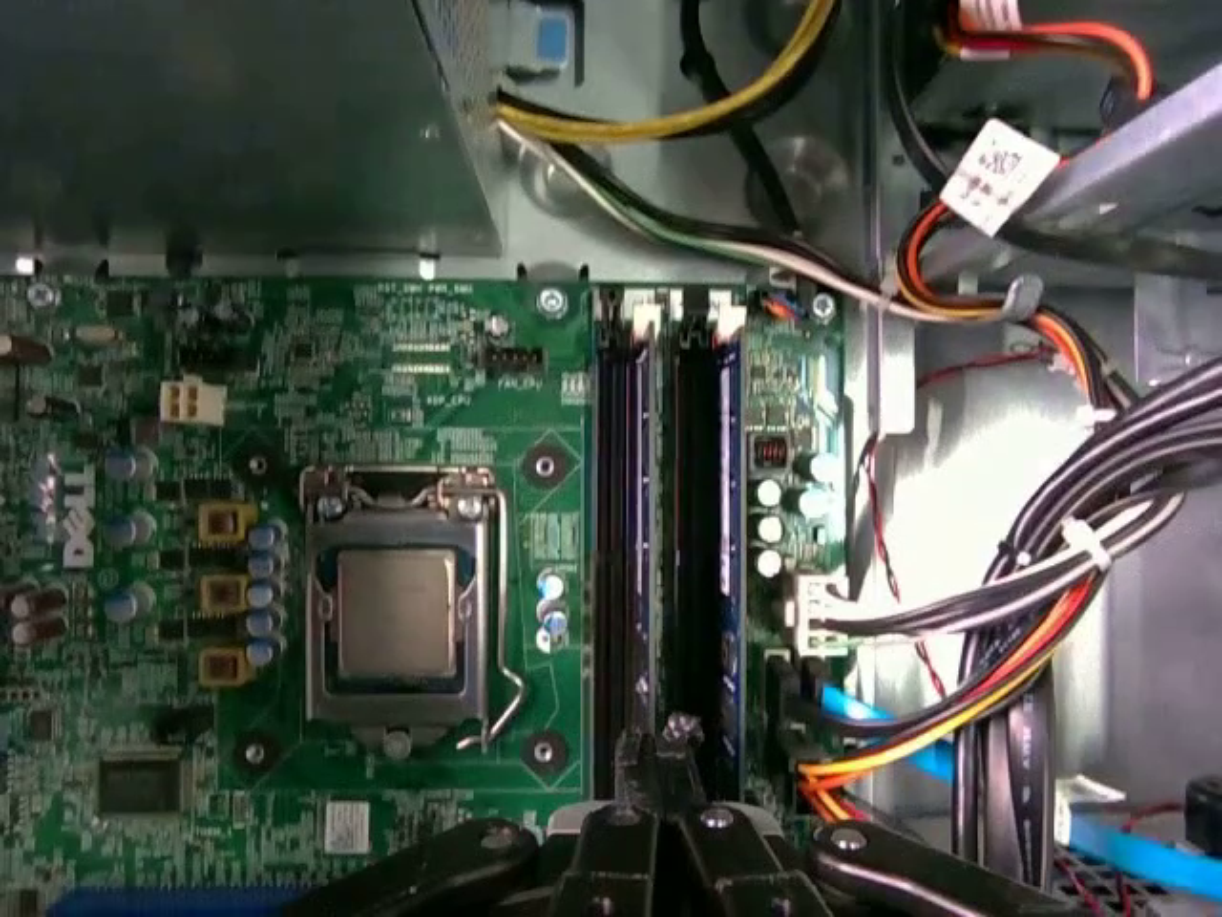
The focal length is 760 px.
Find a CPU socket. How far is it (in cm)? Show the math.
Location: (405, 543)
Edge pixels: (402, 467), (402, 728)
Span in pixels = 728 - 467 = 261 px
Real span ~ 6.7 cm
Distance from the camera = focal length * real span / span in pixels = 760 * 6.7 / 261 = 19.5 cm
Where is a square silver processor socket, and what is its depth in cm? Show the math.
Location: (396, 593)
Edge pixels: (396, 549), (396, 679)
Span in pixels = 679 - 549 = 130 px
Real span ~ 3.3 cm
Distance from the camera = focal length * real span / span in pixels = 760 * 3.3 / 130 = 19.3 cm
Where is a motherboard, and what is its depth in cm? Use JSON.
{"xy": [363, 553], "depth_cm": 19.3}
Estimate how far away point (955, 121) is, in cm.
20.7
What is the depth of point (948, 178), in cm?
14.3
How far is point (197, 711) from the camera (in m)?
0.194
